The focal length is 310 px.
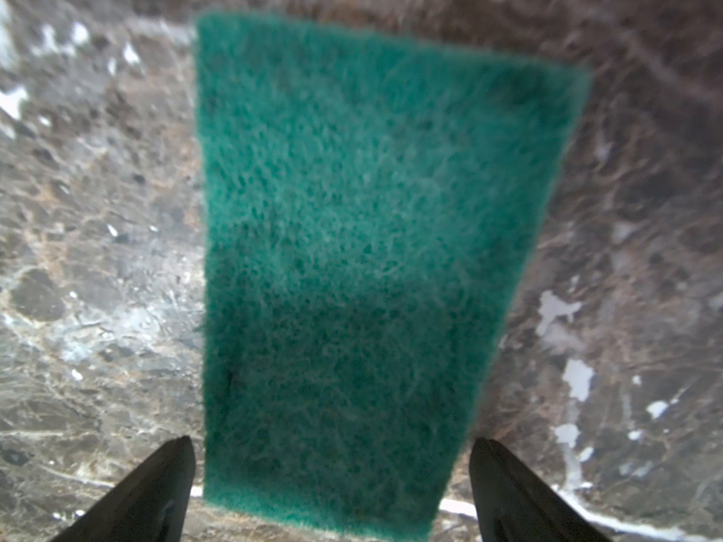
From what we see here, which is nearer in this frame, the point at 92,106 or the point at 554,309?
the point at 92,106

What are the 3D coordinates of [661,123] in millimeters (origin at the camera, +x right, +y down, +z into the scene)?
(70, -33, 82)

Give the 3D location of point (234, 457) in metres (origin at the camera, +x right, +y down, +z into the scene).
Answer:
(-0.035, 0.047, 0.079)

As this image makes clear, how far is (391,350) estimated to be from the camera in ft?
0.237

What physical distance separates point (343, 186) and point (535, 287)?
0.211 feet

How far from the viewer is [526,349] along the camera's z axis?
0.098 meters

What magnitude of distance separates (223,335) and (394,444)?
5.0 centimetres

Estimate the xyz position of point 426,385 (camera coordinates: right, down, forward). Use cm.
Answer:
(1.5, 2.6, 7.5)

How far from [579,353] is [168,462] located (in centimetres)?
12.1

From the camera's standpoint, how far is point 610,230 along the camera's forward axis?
8.9 centimetres

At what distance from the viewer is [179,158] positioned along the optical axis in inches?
2.96

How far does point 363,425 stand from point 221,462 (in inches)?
1.60

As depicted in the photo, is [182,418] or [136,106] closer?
[136,106]

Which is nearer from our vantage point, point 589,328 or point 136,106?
point 136,106

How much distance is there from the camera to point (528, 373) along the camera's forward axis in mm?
101

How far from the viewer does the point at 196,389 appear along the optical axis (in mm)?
96

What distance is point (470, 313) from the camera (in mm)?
71

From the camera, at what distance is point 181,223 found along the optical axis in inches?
3.14

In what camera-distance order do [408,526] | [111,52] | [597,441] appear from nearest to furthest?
[111,52]
[408,526]
[597,441]

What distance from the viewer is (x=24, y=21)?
6.5cm

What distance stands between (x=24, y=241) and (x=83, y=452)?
7.4cm

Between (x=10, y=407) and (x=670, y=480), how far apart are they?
23.3 cm

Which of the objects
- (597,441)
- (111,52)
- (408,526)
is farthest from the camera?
(597,441)
